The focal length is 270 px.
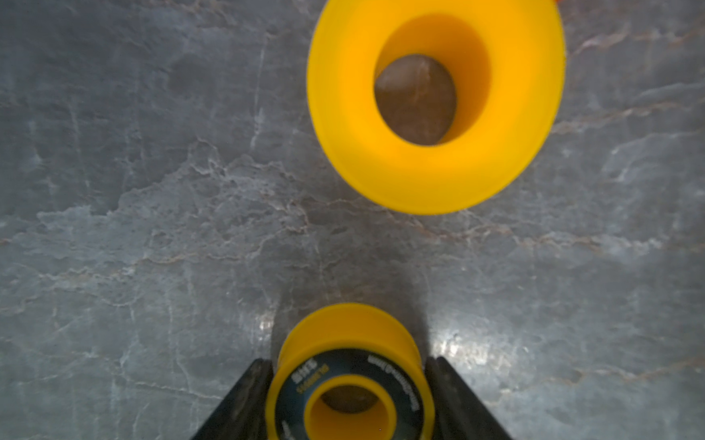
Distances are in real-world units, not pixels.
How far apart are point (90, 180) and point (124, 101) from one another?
0.029 metres

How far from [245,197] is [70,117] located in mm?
63

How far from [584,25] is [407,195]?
0.077m

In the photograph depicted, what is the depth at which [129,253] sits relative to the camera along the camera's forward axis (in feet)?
0.314

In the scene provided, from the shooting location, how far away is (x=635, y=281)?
96 mm

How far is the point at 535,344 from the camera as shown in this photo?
0.100 m

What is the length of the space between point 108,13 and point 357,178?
9.5 cm

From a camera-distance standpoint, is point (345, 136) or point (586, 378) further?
point (586, 378)

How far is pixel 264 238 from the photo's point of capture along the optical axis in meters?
0.094

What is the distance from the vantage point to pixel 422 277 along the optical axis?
96mm

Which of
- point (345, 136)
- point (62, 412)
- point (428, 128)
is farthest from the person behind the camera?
point (62, 412)

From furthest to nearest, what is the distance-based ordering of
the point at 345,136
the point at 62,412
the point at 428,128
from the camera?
the point at 62,412 → the point at 428,128 → the point at 345,136

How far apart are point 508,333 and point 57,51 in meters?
0.177

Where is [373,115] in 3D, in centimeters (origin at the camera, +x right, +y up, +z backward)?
(0.5, 2.3, -6.4)

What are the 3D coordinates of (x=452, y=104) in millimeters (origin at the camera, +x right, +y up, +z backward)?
(32, 34, -86)

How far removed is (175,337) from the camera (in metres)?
0.101

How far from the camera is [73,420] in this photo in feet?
0.354

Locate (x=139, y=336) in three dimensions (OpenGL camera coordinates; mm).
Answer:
(-81, -42, -101)

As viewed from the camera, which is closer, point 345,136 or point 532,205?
point 345,136

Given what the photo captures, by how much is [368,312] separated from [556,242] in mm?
68

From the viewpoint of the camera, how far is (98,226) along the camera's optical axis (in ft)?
0.308

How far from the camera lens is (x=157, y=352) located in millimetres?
102
